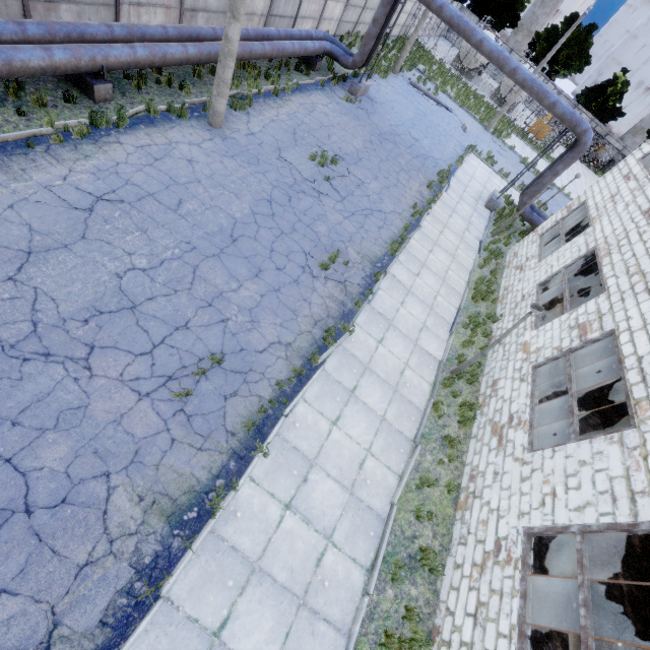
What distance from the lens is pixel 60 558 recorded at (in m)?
4.54

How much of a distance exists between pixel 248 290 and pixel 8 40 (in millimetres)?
8081

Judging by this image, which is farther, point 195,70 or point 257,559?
point 195,70

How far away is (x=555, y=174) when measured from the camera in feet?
54.5

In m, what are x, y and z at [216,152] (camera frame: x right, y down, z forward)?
(-3.55, -5.65, 10.66)

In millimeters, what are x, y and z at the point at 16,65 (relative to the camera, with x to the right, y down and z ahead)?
(-6976, -5873, 7355)

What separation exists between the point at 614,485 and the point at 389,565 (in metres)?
4.20

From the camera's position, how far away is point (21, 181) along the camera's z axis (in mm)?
7168

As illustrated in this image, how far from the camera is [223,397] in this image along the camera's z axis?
6.69 metres

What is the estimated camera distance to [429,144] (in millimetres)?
20266

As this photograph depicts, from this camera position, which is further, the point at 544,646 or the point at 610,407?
the point at 610,407

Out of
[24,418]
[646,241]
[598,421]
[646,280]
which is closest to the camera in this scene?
[24,418]

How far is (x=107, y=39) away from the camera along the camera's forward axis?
9.39 metres

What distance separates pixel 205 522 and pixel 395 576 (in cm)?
379

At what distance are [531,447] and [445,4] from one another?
1906 cm

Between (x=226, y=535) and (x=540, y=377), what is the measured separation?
424 inches

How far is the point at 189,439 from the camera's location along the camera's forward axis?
19.8ft

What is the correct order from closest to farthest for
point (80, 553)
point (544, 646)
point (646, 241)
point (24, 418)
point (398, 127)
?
point (80, 553) < point (24, 418) < point (544, 646) < point (646, 241) < point (398, 127)

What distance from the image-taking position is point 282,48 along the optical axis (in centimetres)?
1462

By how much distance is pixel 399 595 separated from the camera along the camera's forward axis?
6.23m

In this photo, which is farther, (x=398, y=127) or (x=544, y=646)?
(x=398, y=127)

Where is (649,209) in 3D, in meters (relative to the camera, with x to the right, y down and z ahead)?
(9.41, -3.34, 9.42)

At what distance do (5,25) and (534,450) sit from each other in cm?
1550
